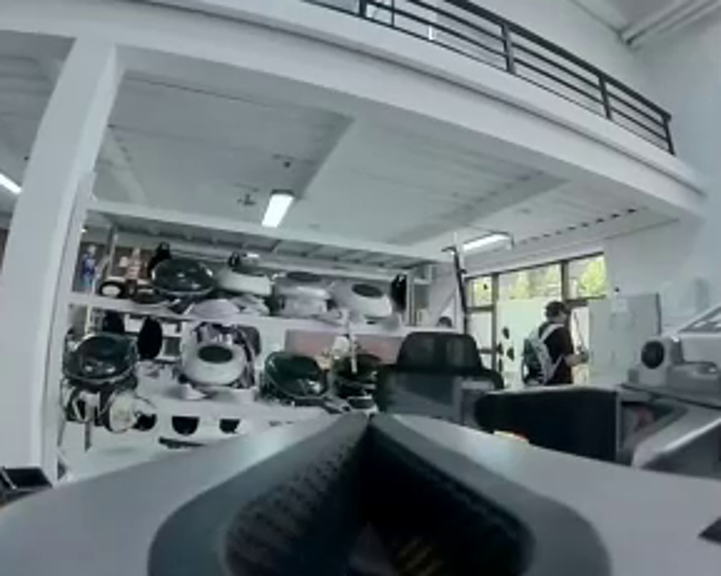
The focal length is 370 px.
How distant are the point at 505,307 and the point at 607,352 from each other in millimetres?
2508

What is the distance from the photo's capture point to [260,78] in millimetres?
1706

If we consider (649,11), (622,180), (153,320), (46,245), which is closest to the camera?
(46,245)

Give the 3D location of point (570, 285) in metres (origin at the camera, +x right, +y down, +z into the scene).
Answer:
(3.107, 0.030, 5.220)

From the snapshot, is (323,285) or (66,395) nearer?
(66,395)

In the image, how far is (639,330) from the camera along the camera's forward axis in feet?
11.793

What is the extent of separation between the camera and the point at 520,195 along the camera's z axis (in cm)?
344.5

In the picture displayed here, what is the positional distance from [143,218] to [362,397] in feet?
4.488

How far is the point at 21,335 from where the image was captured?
4.097 ft

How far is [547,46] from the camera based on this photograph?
8.802 ft

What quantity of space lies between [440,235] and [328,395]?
3437 millimetres

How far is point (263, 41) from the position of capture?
1.644 meters

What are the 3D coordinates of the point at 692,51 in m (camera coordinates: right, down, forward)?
(3.965, -2.636, 3.017)

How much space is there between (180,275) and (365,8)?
2045mm

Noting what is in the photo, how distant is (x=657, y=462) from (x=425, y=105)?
216.4cm

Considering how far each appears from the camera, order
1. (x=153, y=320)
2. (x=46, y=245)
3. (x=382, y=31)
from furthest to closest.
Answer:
(x=153, y=320) → (x=382, y=31) → (x=46, y=245)

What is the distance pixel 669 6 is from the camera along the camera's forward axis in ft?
8.962

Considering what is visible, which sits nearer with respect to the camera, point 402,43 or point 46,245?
point 46,245

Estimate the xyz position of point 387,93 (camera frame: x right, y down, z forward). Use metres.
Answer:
(0.152, -1.065, 1.886)

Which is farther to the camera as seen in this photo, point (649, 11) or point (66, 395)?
point (649, 11)

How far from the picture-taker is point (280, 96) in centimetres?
185.0

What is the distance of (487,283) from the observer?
6.850 m

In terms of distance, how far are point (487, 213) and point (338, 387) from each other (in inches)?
108.84
